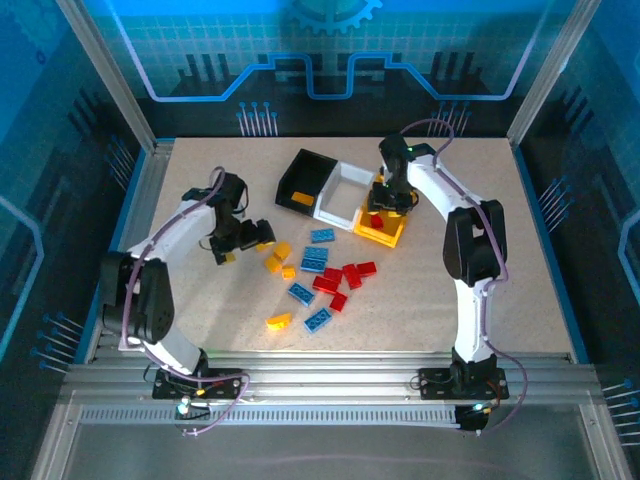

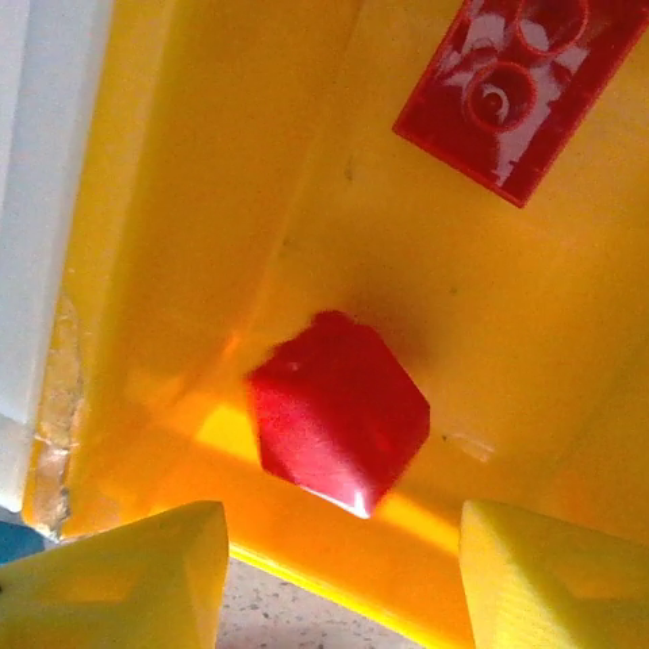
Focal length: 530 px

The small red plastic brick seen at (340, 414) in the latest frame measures 41 millimetres across.
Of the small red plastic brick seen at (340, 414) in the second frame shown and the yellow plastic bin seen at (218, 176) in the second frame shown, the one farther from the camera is the small red plastic brick.
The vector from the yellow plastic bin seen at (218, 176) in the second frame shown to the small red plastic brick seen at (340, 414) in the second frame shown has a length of 56 millimetres.
